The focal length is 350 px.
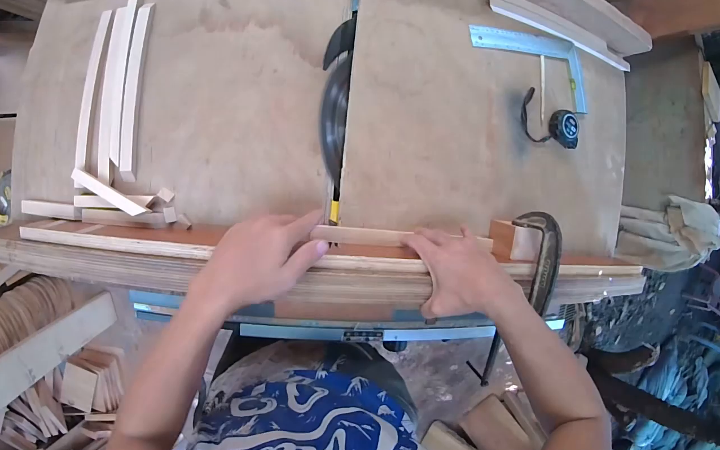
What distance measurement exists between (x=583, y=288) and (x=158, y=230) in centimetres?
66.6

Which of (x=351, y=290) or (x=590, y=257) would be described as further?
(x=590, y=257)

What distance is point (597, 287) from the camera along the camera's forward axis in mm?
498

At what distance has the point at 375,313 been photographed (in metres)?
0.468

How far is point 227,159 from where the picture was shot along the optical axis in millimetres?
455

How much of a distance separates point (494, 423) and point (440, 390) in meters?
0.389

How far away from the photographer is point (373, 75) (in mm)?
478

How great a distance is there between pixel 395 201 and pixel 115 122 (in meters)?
0.433

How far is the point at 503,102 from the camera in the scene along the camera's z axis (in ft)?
1.739

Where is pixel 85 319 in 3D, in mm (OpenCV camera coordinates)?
(-1063, 369, 996)

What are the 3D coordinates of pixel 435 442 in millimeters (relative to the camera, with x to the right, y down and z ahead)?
(428, 1196, 1608)

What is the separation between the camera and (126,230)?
1.337ft

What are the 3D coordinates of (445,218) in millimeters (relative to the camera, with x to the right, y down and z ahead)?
(133, -11, 529)

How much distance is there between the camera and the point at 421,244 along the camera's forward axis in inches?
17.24

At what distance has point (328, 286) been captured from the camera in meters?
0.400

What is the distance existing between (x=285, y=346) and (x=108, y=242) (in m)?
0.378

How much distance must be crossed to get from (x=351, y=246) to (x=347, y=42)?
0.309 meters

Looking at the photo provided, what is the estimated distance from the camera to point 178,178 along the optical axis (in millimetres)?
443

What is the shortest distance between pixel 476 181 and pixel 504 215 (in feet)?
0.268
